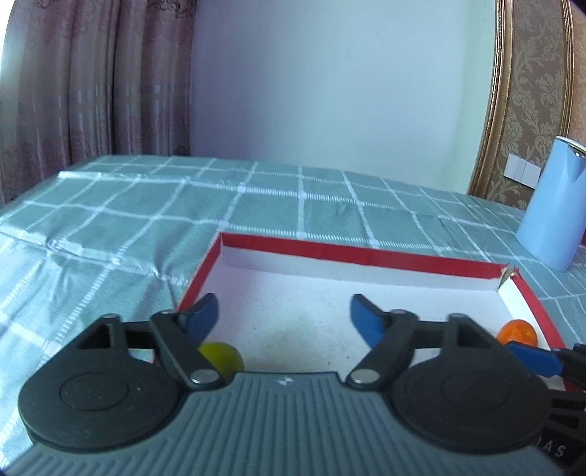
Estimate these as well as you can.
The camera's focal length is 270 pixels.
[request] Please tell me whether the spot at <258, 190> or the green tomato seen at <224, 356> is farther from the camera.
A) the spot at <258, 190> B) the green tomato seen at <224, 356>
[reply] A
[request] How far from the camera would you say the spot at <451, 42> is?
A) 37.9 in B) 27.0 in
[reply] B
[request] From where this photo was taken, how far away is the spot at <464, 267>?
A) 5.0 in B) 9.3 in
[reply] B
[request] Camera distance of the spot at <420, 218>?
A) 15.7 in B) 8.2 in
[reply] A
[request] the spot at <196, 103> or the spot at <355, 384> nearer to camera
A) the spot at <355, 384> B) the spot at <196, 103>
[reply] A
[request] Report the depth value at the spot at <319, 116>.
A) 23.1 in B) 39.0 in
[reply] B
